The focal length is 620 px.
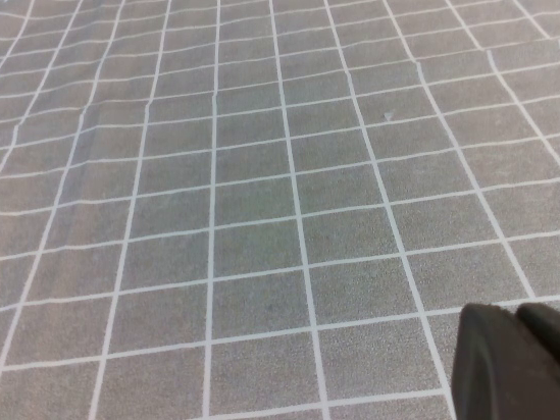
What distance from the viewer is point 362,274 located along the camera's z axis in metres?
0.304

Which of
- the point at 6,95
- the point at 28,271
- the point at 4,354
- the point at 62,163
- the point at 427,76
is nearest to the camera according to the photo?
the point at 4,354

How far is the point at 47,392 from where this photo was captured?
0.884 feet

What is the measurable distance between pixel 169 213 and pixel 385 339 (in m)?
0.148

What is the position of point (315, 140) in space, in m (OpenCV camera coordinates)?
(0.023, -0.045, 0.398)

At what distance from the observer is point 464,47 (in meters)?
0.473

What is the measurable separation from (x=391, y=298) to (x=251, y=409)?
8.5cm

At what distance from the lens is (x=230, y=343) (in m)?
0.280

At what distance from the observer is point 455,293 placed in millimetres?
290

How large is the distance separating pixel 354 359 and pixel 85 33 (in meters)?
0.429

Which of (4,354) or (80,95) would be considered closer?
(4,354)

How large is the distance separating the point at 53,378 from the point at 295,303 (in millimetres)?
114

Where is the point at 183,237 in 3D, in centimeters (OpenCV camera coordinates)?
(-5.3, 1.5, 33.9)

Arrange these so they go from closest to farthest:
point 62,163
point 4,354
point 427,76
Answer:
point 4,354 < point 62,163 < point 427,76

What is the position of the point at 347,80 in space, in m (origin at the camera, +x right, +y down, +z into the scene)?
(0.049, -0.094, 0.454)

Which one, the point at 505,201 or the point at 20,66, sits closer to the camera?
the point at 505,201

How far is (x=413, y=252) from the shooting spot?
1.027 feet

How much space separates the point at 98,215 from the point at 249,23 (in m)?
0.260

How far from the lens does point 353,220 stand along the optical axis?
0.336 meters

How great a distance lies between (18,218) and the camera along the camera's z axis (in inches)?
14.45

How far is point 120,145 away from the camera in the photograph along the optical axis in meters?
0.417

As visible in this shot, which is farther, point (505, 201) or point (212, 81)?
point (212, 81)

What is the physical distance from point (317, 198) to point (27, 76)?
295mm
